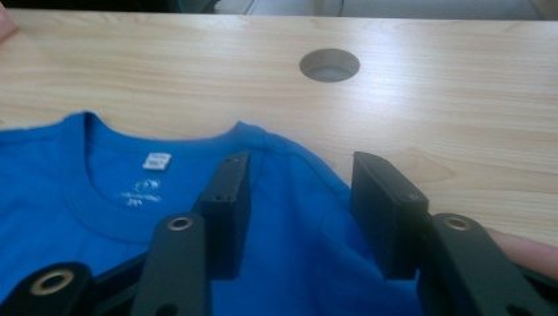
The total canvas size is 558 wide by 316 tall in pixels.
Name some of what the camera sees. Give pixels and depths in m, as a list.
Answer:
- collar (163, 141): 0.199 m

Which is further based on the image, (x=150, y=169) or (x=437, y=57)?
(x=437, y=57)

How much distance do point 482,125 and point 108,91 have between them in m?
0.289

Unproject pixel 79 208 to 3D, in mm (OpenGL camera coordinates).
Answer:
(-118, -30, -169)

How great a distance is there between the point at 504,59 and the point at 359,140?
5.78 inches

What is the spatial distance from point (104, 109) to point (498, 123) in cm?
28.7

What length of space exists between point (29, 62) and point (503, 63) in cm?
43.7

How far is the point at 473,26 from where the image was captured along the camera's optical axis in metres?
0.257

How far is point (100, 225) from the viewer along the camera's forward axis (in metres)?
0.160

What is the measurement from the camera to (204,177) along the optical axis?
0.580 ft

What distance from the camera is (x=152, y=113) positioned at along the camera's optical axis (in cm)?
22.1

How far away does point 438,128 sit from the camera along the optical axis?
186 mm

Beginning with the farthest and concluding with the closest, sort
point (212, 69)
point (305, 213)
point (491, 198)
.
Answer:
1. point (212, 69)
2. point (491, 198)
3. point (305, 213)

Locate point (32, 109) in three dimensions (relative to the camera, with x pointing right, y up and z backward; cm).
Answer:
(-20.8, 4.0, -24.0)

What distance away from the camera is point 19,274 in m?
0.144

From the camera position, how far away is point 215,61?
10.26 inches

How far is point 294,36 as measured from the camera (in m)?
0.275

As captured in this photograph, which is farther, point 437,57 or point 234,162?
point 437,57
